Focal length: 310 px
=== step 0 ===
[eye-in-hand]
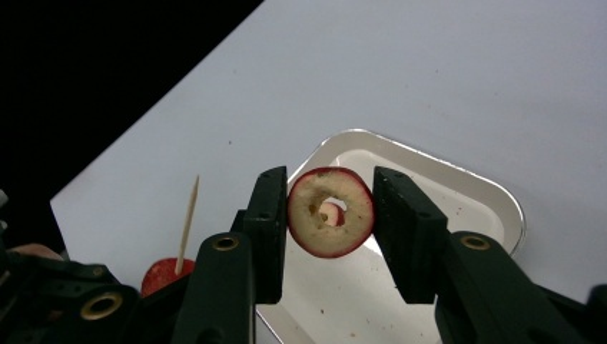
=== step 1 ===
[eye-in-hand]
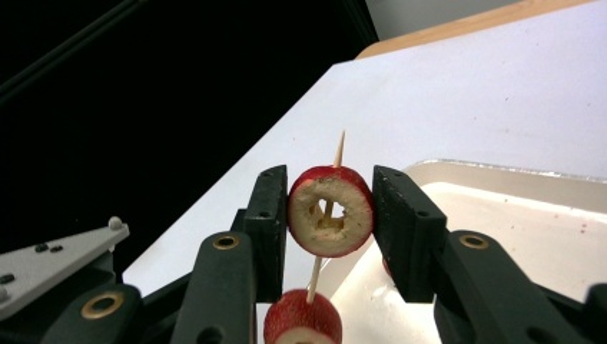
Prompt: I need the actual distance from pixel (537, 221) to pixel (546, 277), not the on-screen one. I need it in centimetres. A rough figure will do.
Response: 3 cm

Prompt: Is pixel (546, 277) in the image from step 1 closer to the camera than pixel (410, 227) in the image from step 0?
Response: no

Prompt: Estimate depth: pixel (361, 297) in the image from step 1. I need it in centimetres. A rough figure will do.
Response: 20 cm

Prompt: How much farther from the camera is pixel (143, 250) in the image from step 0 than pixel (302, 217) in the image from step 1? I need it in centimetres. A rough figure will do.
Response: 21 cm

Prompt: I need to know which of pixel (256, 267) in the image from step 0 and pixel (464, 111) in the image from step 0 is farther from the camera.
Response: pixel (464, 111) in the image from step 0

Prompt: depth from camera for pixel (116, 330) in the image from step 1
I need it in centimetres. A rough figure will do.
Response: 5 cm

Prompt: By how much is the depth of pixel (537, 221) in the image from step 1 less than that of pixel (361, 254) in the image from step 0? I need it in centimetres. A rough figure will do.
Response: 4 cm

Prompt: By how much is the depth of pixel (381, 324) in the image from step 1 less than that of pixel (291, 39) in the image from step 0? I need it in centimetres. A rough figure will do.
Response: 23 cm

